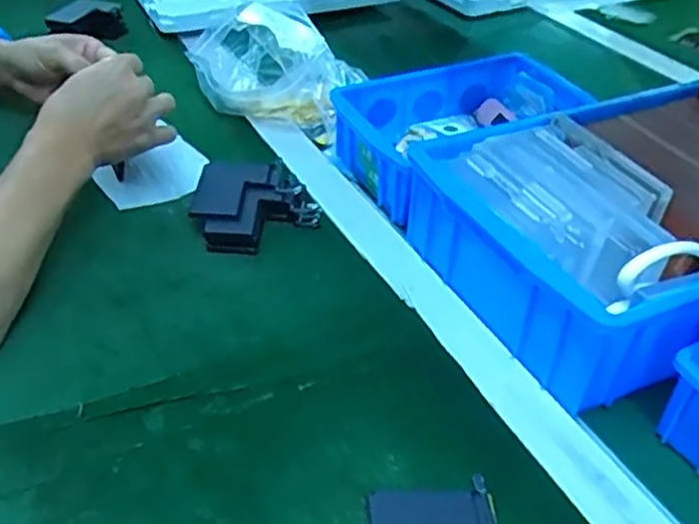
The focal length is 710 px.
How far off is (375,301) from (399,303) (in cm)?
1.6

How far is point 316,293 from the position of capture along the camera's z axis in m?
0.503

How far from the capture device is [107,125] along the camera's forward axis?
523 millimetres

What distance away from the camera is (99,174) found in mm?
582

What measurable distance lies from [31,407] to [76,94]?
0.246 meters

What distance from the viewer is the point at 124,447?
1.272 feet

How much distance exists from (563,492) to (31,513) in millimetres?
277

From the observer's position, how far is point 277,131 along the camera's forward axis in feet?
2.267

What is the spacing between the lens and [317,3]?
940mm

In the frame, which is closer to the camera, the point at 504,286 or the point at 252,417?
the point at 252,417

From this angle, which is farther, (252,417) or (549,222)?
(549,222)

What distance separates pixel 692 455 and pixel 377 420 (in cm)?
16.9

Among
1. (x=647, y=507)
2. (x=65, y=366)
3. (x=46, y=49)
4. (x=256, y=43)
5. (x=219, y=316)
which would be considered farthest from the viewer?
(x=256, y=43)

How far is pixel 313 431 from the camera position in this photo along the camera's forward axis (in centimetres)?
40.8

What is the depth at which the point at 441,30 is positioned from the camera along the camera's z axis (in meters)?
1.157

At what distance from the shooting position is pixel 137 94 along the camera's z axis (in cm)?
53.9

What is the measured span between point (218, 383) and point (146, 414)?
0.154 ft

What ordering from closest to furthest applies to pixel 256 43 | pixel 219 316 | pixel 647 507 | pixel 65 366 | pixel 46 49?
pixel 647 507 → pixel 65 366 → pixel 219 316 → pixel 46 49 → pixel 256 43

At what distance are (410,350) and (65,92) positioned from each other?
0.320m

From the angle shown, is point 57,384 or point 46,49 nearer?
point 57,384

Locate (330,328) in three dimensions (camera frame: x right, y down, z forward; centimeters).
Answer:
(-1.4, 4.4, 47.2)

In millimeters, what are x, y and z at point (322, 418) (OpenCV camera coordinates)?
(-17, 92, 416)

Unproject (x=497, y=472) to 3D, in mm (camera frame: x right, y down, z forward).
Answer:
(79, 114, 393)
